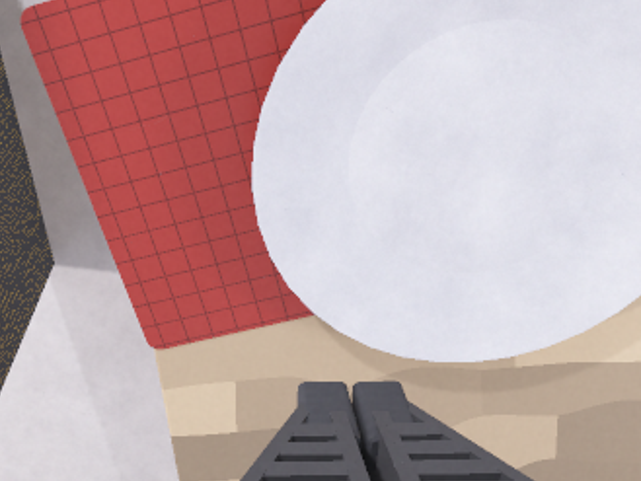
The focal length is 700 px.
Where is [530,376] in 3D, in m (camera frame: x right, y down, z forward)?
(0.143, 0.094, 0.513)

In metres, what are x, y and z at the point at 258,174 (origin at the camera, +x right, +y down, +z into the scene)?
(-0.035, -0.037, 0.392)

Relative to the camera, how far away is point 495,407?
1.717 ft

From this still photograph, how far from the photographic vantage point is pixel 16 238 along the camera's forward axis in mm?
1051

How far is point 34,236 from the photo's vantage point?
1139mm

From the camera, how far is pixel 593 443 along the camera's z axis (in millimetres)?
550

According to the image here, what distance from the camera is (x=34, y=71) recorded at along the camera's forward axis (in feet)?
3.54

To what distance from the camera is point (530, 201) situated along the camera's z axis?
1.450 ft

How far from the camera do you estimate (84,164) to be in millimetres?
397

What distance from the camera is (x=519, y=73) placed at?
40.3cm
